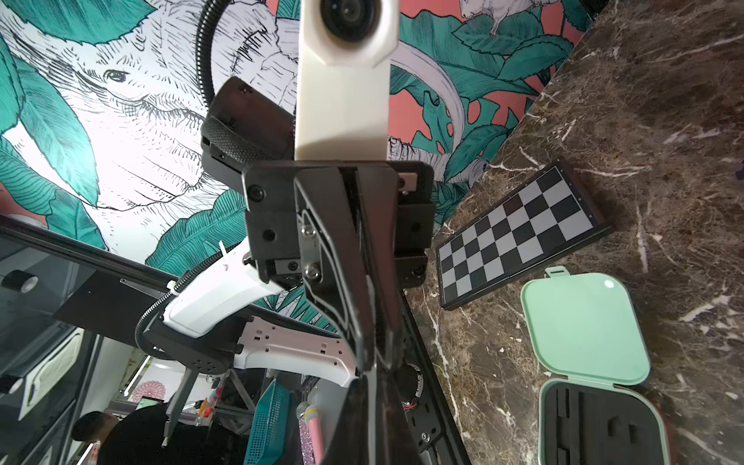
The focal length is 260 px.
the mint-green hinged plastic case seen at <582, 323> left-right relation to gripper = right
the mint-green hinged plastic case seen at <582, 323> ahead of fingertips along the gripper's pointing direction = 0.158 metres
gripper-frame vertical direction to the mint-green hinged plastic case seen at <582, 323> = down
